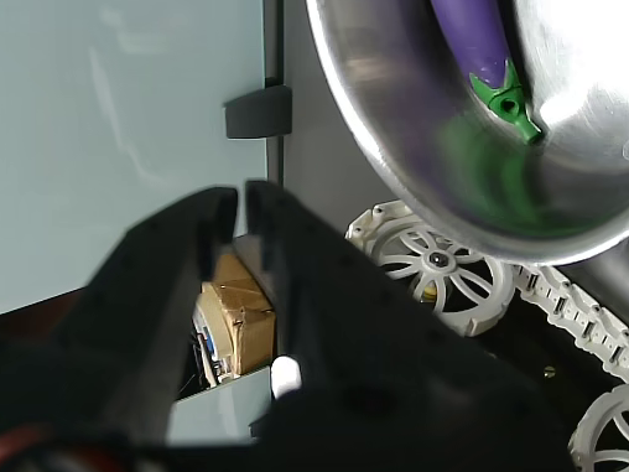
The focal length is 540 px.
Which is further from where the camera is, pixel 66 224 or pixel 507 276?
pixel 66 224

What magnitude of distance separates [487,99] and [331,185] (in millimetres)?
240

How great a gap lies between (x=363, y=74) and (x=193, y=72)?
25.2cm

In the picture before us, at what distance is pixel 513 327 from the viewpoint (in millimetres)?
319

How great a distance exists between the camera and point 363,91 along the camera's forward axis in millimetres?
277

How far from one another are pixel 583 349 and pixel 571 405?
3.5cm

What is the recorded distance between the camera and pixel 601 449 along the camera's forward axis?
0.22 meters

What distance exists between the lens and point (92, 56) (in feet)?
1.37

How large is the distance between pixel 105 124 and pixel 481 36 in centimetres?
34.8

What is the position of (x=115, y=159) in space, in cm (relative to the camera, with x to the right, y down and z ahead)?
(-19.0, -7.5, 48.5)

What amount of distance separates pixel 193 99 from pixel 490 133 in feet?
1.01

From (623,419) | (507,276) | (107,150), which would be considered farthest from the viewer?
(107,150)

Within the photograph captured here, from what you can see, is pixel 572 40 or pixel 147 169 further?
pixel 147 169

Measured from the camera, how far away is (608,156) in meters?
0.24

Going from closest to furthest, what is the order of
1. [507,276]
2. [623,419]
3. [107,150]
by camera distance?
1. [623,419]
2. [507,276]
3. [107,150]

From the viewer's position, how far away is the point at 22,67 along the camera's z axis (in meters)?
0.39

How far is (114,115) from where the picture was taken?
46.0 centimetres

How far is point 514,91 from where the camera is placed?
0.27 m

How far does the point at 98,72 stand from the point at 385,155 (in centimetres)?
30.0

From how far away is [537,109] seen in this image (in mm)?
271

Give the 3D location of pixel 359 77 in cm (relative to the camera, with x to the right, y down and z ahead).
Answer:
(2.5, -8.5, 27.7)

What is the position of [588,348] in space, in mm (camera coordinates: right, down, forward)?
(170, 68, 285)

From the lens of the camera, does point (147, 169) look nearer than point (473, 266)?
No
